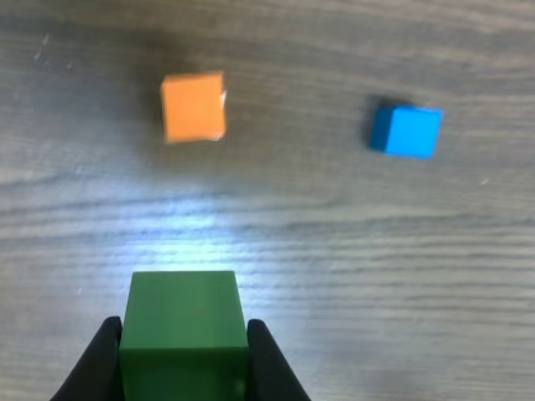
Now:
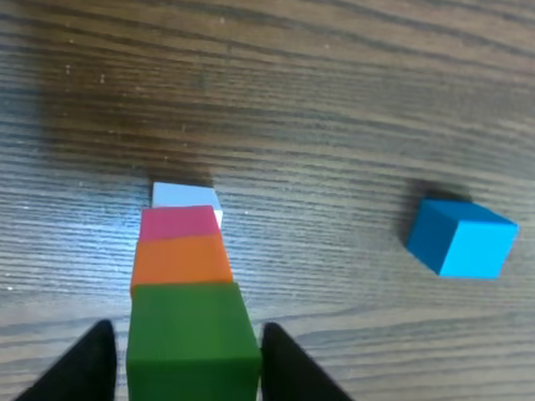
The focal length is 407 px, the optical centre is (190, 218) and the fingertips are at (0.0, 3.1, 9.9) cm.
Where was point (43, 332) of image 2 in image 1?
[98, 210]
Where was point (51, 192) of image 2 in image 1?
[113, 98]
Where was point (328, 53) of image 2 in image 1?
[297, 2]
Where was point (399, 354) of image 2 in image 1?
[374, 249]
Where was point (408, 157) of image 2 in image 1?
[358, 77]
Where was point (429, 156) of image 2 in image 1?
[374, 77]
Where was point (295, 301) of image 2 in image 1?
[285, 191]
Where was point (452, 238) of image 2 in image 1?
[391, 123]
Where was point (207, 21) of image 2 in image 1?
out of view
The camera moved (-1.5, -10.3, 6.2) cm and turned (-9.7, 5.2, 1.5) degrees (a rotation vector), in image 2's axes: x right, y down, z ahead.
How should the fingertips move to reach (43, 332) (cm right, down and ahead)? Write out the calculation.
Same point in image 1: (98, 210)
Lens distortion: small
With the camera's turn undone = (98, 210) rotated by (9.7, -5.2, -1.5) degrees = (55, 142)
Disparity in y = 142 - 332 = -190 px
Pixels from centre = 142 - 218 = -76 px
Depth = (focal length * move down - pixels from centre * move ahead) / disparity = (407 * (-10.3) - (-76) * 6.2) / (-190) = (-4192.1 - (-471.2)) / (-190) = -3720.9 / (-190) = 19.6 cm
Right of the camera = (x - centre x) * depth / focal length = (43 - 190) * 19.6 / 407 = -7.1 cm
Down from the camera = (y - centre y) * depth / focal length = (332 - 218) * 19.6 / 407 = 5.5 cm
Offset = (right, down, depth) - fingertips = (-7.1, 5.5, 19.6) - (0.0, 3.1, 9.9) = (-7.1, 2.4, 9.7) cm
Would the fingertips close on that exact spot? no
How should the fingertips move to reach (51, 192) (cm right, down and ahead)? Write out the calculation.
Same point in image 1: (113, 98)
Lens distortion: small
With the camera's turn undone = (113, 98) rotated by (9.7, -5.2, -1.5) degrees = (63, 17)
Disparity in y = 17 - 192 = -175 px
Pixels from centre = 17 - 218 = -201 px
Depth = (focal length * move down - pixels from centre * move ahead) / disparity = (407 * (-10.3) - (-201) * 6.2) / (-175) = (-4192.1 - (-1246.2)) / (-175) = -2945.9 / (-175) = 16.8 cm
Right of the camera = (x - centre x) * depth / focal length = (51 - 190) * 16.8 / 407 = -5.7 cm
Down from the camera = (y - centre y) * depth / focal length = (192 - 218) * 16.8 / 407 = -1.1 cm
Offset = (right, down, depth) - fingertips = (-5.7, -1.1, 16.8) - (0.0, 3.1, 9.9) = (-5.7, -4.2, 6.9) cm
Would the fingertips close on that exact spot? no
